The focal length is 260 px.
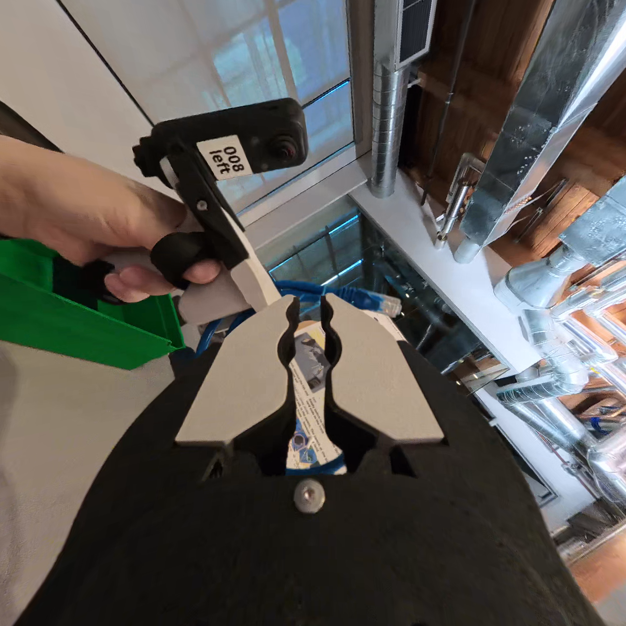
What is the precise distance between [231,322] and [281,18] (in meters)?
3.23

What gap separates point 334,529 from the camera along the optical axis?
0.05 m

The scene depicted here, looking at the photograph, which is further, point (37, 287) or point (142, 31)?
point (142, 31)

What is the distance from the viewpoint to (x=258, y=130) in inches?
7.26

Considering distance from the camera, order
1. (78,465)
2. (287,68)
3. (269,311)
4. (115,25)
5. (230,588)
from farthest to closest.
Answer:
(287,68) → (115,25) → (78,465) → (269,311) → (230,588)

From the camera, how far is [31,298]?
0.28 metres

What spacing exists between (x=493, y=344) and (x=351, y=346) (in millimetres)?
3092

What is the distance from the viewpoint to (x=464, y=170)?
2410 mm

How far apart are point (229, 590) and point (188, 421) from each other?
38 millimetres

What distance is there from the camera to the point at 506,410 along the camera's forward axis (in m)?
3.48

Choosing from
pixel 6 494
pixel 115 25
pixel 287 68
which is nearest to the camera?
pixel 6 494

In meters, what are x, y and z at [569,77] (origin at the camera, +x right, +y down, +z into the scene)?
(1.256, -1.152, 1.286)

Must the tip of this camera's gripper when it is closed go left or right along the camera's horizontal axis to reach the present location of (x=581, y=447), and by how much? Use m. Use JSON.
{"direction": "right", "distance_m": 2.737}

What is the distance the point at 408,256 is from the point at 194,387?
10.969 feet

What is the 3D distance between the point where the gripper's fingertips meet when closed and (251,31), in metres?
3.16

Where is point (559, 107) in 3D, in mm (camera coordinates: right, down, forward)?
(1306, -1085, 1389)

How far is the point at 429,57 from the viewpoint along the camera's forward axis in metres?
2.48

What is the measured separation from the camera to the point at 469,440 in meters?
0.06

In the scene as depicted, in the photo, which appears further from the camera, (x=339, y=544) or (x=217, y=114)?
(x=217, y=114)

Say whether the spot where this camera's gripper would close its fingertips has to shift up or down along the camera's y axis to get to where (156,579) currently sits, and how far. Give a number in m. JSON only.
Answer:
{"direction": "down", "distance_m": 0.048}

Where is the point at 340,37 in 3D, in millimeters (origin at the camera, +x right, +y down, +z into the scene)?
(266, -2654, 2531)

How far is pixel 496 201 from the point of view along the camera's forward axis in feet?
6.73

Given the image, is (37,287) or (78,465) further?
(78,465)

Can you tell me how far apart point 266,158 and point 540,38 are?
201.9 centimetres

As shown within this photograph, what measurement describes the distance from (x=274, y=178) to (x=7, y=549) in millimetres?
3701

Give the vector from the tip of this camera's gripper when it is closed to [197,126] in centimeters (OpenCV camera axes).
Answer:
(-7.9, -12.3, 3.8)

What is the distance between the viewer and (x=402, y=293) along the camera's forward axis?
4.82 metres
